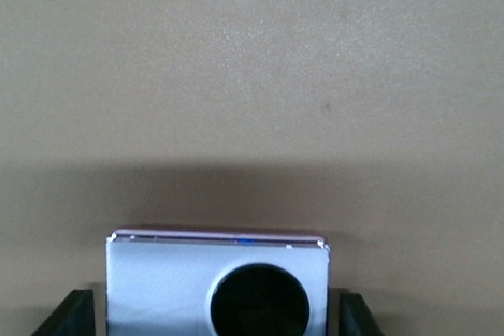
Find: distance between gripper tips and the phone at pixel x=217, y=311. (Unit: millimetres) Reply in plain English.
Measured at the fingertips, my distance to the phone at pixel x=217, y=311 is 32 mm.

